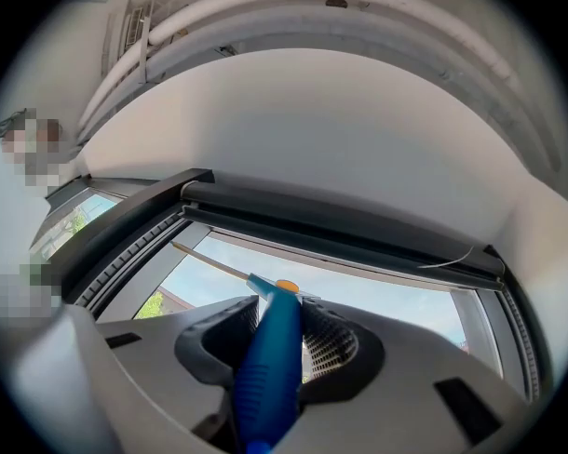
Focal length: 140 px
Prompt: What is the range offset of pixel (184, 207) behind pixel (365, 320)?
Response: 5.9 inches

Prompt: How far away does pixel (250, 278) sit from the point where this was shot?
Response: 5.2 inches

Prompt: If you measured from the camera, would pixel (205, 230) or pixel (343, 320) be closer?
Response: Pixel (343, 320)

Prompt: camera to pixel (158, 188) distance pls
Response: 8.1 inches

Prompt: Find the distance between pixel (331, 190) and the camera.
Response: 10.3 inches

